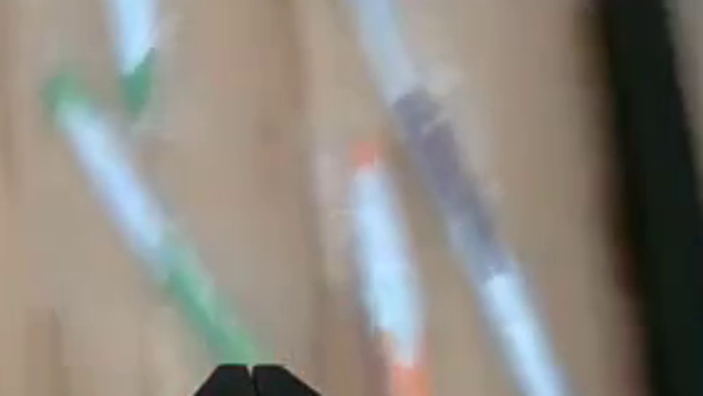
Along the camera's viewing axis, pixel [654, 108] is 10.6 in out.
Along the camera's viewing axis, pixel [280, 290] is 9.3 in out.
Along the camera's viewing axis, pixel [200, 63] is 9.7 in out.
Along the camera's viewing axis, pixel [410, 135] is 10.2 in out.
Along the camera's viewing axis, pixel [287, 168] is 9.7 in out.
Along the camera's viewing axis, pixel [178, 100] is 9.5 in out.
